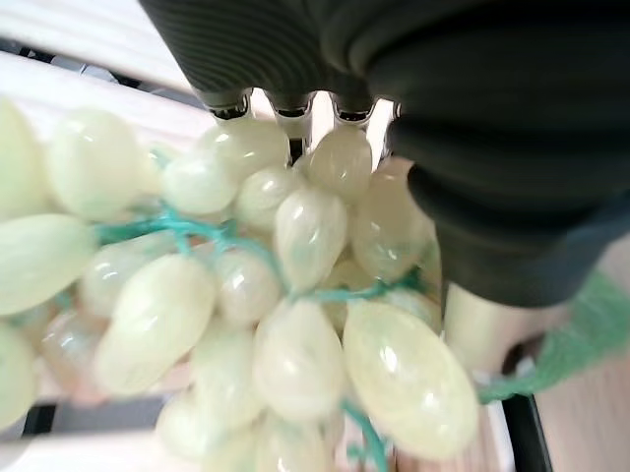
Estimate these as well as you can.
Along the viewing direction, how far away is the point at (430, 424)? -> about 7.3 cm
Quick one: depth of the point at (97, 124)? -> about 9.8 cm
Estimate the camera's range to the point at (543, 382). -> about 8.2 cm
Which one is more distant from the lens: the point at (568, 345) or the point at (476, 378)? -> the point at (568, 345)
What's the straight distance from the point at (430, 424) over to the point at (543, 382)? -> about 3.5 cm
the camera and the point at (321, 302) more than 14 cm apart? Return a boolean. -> false
